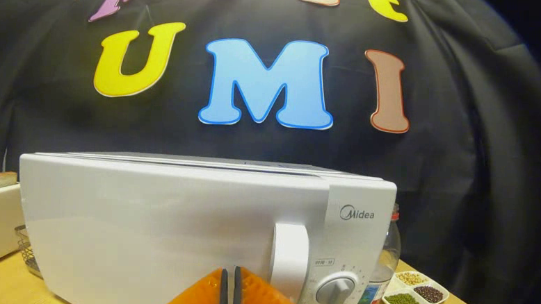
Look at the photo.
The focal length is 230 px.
[request] Give me the range from the camera to the bottle at (382, 268).
[reply] Looks like 0.206m.
[request] Work out how far pixel (243, 59) is from the camera's viewpoint.
[reply] It's roughly 0.539m from the lens.
[request] Quick one: pixel (429, 182) nearer the lens than the white microwave at (173, 227)?
[reply] No
[request] Is the camera more than 1.2m away from pixel (310, 23)?
[reply] No
[request] Along the viewing direction, how far away is pixel (166, 69)?
[reply] The camera is 0.525m from pixel (166, 69).
[request] Camera-to-pixel (208, 100) range?
[reply] About 0.525m from the camera.
[request] Check whether pixel (411, 73) lies at a greater depth than pixel (105, 258).
[reply] Yes
[request] How far is it from the bottle at (382, 268) over to the white microwave at (173, 227)?
[reply] About 0.231m apart.
